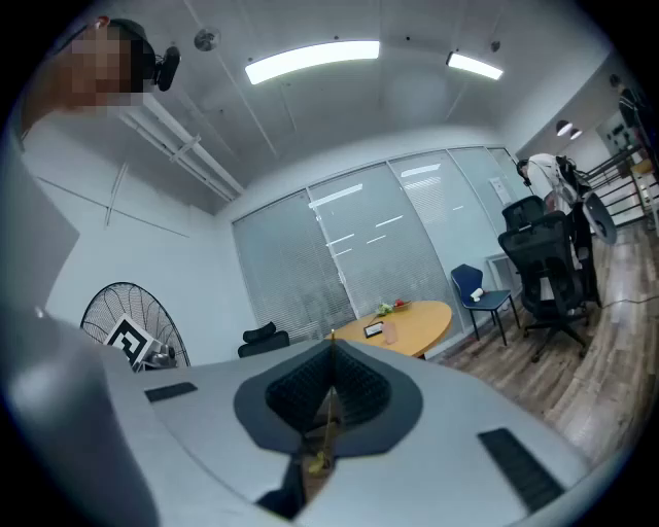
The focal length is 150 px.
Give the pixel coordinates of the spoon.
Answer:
[327, 423]

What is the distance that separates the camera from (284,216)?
1.796 meters

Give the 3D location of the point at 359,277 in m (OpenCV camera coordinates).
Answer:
(0.296, 0.138, 1.608)

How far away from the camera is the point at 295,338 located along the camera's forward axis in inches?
62.72

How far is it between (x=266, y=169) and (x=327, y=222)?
1.267 metres

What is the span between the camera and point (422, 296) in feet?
4.950

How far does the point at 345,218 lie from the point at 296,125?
1.870 metres

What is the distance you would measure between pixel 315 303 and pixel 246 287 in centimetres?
85.5

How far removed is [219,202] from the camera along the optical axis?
193.1cm

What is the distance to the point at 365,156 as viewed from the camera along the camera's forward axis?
5.889ft

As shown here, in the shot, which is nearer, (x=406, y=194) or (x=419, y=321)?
(x=419, y=321)

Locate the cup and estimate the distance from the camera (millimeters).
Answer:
[390,330], 721 millimeters

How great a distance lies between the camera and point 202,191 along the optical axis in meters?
1.793

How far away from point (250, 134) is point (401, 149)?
2201 millimetres

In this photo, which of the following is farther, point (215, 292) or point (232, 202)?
point (232, 202)

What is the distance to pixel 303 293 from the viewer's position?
1.651 meters

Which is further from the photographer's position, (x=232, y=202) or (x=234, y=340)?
(x=232, y=202)

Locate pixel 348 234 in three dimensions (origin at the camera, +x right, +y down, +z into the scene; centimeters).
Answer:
(18.6, -33.2, 168.4)

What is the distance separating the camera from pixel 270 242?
69.57 inches
